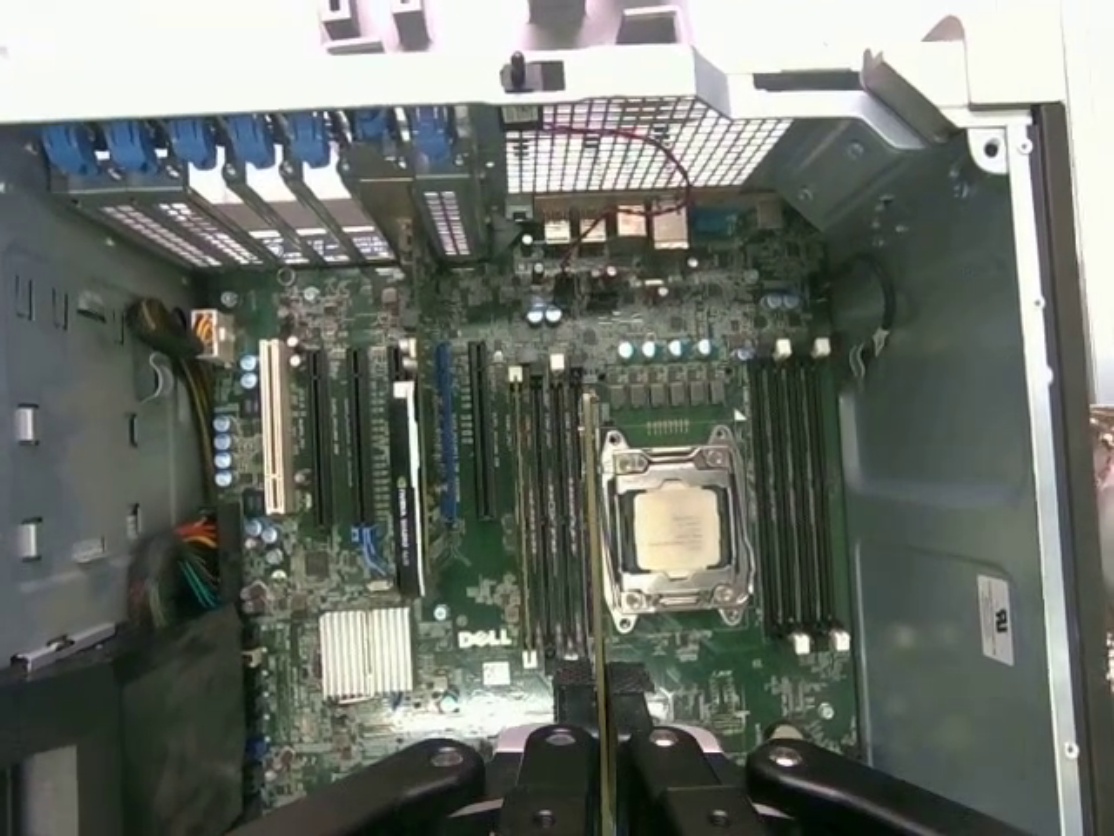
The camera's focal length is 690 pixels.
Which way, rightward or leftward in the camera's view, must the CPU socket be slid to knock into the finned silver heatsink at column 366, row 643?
leftward
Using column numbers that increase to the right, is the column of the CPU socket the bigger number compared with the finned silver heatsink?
yes
